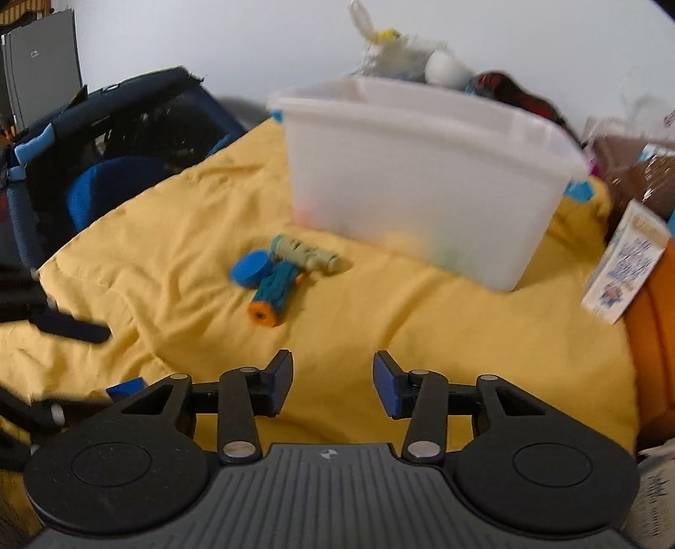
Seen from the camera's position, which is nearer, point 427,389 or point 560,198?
point 427,389

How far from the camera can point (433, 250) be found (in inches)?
10.01

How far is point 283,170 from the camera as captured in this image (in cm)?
37.7

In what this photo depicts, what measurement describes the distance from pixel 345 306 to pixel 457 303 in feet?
0.295

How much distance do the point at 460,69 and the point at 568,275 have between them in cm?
41.6

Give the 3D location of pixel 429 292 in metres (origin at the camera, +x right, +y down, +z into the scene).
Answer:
(0.073, 0.004, 0.247)

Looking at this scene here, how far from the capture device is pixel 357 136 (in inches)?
8.30

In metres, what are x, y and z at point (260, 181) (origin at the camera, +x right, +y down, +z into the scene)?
(-0.094, -0.127, 0.359)

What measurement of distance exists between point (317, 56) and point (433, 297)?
702mm

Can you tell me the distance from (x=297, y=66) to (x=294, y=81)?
44mm

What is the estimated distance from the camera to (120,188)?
1.766 ft

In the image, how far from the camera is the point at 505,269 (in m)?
0.232

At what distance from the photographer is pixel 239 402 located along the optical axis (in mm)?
73

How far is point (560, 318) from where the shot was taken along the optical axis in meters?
0.226

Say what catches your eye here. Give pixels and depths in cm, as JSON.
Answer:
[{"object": "plush toy", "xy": [400, 55], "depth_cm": 45.6}, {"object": "dark blue chair", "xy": [106, 169], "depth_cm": 49.9}]

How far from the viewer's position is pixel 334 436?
0.166 m

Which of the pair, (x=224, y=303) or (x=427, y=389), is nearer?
(x=427, y=389)

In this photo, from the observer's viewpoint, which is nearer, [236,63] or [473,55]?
[473,55]
